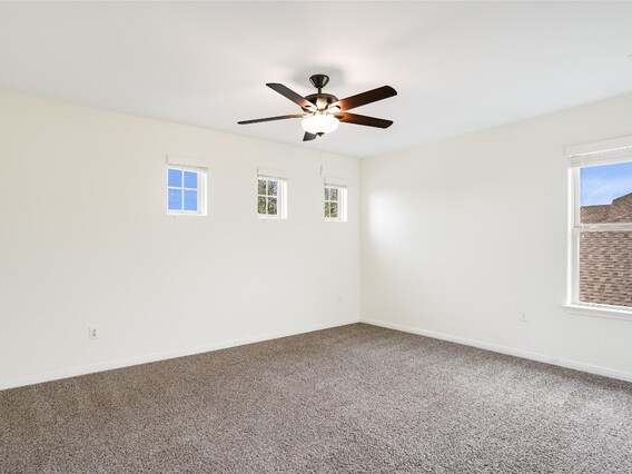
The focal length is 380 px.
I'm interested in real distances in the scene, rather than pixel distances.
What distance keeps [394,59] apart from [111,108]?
270 cm

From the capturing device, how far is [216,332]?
4.39 metres

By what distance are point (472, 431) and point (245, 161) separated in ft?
11.9

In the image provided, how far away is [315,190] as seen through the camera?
5389mm

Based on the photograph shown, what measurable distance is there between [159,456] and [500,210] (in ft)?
13.2

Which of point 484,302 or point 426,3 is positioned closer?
point 426,3

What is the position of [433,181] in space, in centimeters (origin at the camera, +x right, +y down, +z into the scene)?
(154, -72, 500)

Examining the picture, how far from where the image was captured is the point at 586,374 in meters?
3.60

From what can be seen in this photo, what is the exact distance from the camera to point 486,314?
4.46 m

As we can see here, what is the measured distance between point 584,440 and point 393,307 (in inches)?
122

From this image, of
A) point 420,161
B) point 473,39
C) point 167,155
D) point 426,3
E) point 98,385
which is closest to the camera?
point 426,3

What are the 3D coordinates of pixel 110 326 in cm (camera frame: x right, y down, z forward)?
(-203, 89, 365)

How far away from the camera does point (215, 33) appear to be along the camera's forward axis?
2.36 m

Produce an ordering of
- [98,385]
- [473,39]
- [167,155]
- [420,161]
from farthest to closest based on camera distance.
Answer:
[420,161], [167,155], [98,385], [473,39]

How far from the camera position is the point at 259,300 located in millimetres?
4768

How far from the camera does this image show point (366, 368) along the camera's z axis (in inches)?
147

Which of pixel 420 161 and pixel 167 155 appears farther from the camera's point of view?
pixel 420 161

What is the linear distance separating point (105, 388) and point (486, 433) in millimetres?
2979

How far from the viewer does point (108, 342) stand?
3637 millimetres

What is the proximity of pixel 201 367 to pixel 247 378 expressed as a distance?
589 mm

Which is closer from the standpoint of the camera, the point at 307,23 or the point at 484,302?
the point at 307,23

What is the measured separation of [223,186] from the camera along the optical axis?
4442 millimetres

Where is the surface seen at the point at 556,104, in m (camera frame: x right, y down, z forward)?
(2.30, -1.27, 3.67)
